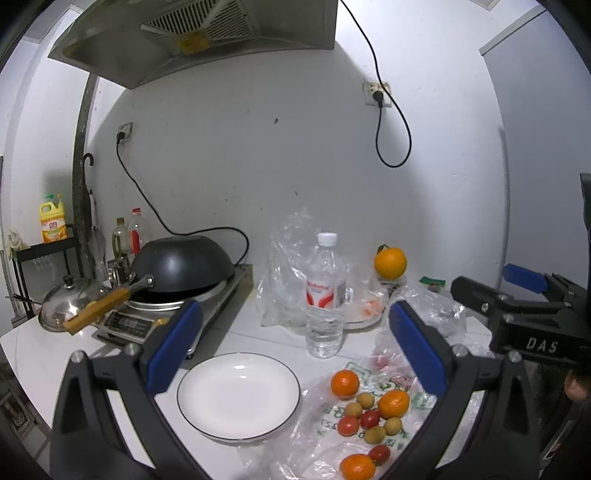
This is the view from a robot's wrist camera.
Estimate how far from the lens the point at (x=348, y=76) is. About 59.3 centimetres
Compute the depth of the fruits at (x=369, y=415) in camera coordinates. About 21.0 centimetres
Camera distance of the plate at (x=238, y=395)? About 27.1 centimetres
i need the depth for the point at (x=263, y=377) About 31.1 centimetres
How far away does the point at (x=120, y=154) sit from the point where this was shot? About 71.1 centimetres
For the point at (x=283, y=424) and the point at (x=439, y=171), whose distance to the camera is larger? The point at (x=439, y=171)
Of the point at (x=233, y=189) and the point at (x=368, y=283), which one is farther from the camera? The point at (x=233, y=189)
